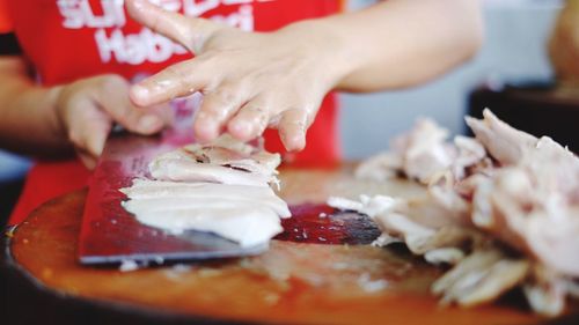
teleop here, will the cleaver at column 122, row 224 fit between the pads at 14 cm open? yes
